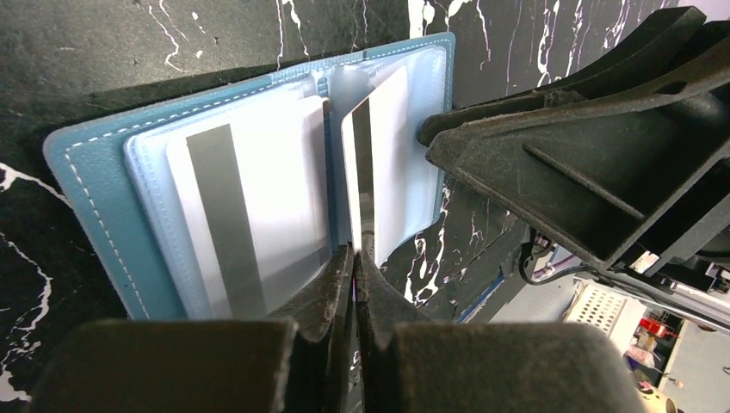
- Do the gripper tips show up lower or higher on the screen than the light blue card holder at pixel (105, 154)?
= lower
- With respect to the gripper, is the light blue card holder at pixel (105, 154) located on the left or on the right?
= left
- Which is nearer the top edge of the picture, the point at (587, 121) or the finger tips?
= the point at (587, 121)
